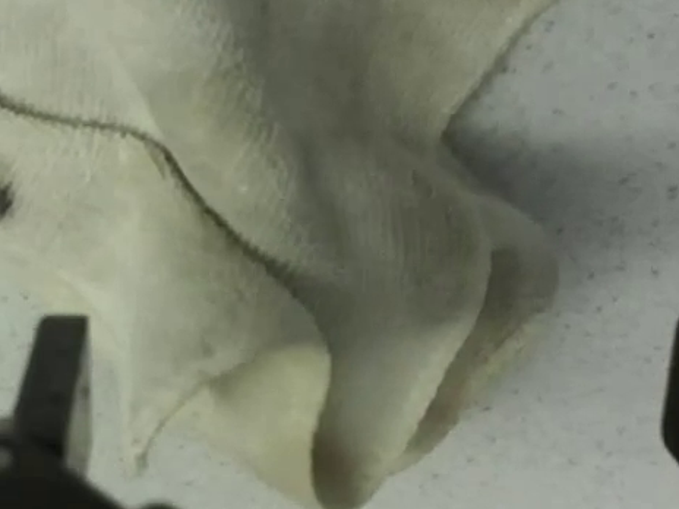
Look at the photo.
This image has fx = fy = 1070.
[request] Determine the additional camera distance of point column 605, row 366 over point column 467, row 97. Use cm.
[reply] 6.1 cm
[request] Tell me the distance between the camera and point column 24, row 88. Use cm.
[reply] 23.7 cm
[request] Please tell me the depth of point column 0, row 157 as seen from the camera. Use cm.
[reply] 24.2 cm
[request] Need to know the nearer one: point column 591, row 322 or point column 362, row 152.
[reply] point column 362, row 152
[request] Tell me the distance from the viewpoint to point column 303, row 108. Use cm.
[reply] 23.9 cm
